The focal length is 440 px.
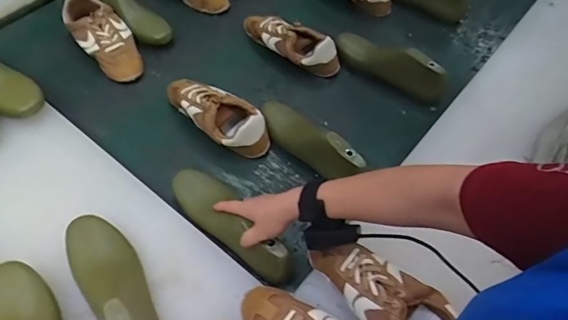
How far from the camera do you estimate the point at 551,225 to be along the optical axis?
36.4cm

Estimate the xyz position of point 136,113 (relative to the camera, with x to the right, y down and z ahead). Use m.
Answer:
(-0.270, -0.086, 0.804)

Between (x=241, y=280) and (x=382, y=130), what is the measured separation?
0.456m

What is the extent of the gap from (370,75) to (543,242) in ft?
1.903

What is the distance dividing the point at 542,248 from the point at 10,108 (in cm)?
79.4

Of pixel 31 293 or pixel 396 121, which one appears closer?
pixel 31 293

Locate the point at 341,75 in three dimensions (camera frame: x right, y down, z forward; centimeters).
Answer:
(12.3, -18.0, 93.5)

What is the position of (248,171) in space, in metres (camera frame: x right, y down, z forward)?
(-0.063, 0.020, 0.771)

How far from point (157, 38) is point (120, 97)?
0.555 feet

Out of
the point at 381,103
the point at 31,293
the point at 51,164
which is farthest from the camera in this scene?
the point at 381,103

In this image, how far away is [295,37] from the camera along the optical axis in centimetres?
88.2

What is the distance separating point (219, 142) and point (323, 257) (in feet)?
0.919

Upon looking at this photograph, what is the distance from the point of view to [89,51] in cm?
87.6

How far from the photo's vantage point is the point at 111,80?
2.825ft

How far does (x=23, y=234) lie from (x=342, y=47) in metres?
0.682

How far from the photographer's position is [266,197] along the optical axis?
1.938ft

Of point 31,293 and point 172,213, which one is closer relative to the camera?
point 31,293

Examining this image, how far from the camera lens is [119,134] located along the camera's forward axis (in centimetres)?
79.3

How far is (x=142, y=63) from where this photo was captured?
0.888m

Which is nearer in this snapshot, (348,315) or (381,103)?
(348,315)

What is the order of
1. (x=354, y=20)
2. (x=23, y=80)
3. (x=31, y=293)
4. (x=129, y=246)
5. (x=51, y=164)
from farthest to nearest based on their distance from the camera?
(x=354, y=20) → (x=23, y=80) → (x=51, y=164) → (x=129, y=246) → (x=31, y=293)

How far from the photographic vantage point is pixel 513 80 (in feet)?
3.062

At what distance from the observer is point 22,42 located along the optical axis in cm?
90.4
